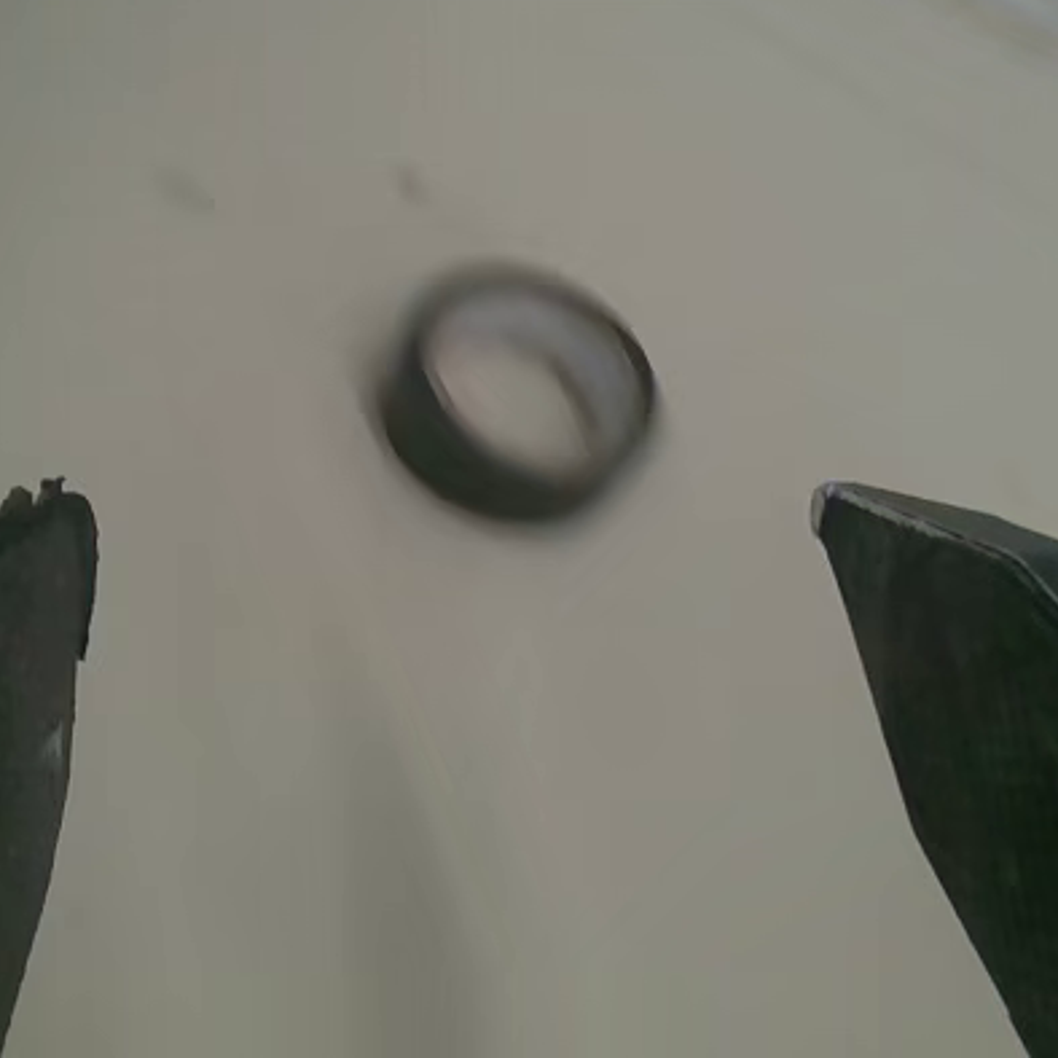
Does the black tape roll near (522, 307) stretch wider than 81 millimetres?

No.

